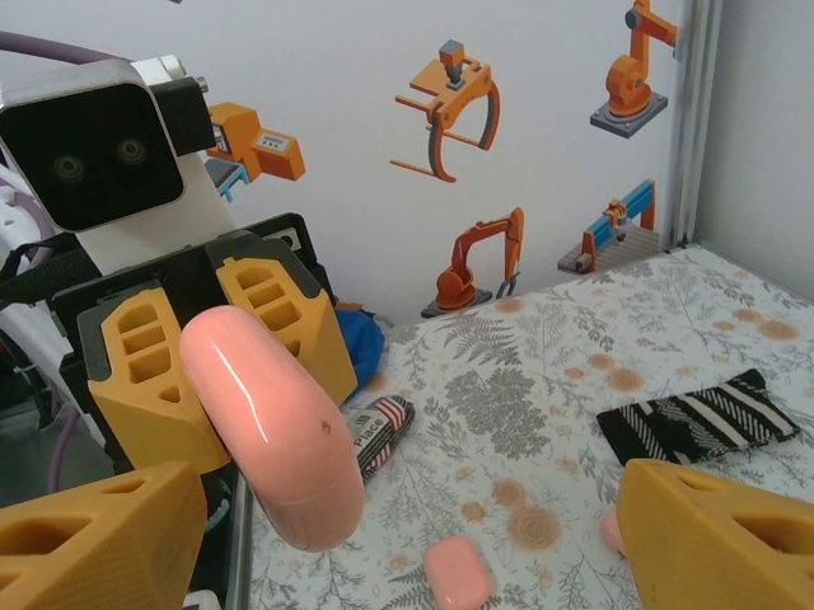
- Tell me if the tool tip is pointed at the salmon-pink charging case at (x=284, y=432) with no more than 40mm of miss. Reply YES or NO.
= YES
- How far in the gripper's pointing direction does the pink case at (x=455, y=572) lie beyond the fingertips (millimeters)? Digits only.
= 195
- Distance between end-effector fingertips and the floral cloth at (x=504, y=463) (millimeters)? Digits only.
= 443
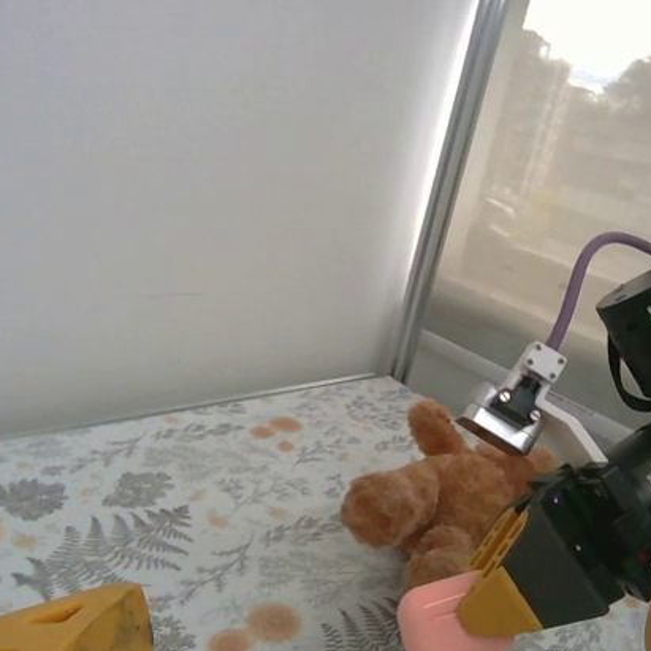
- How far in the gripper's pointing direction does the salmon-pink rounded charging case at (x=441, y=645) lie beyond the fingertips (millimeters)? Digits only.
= 158
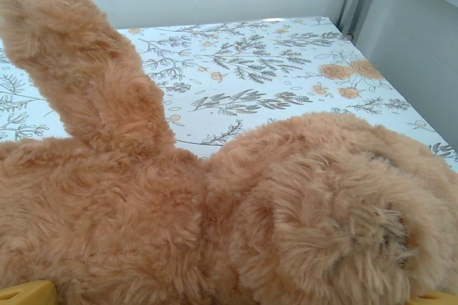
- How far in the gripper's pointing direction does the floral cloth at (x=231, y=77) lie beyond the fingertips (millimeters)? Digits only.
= 250
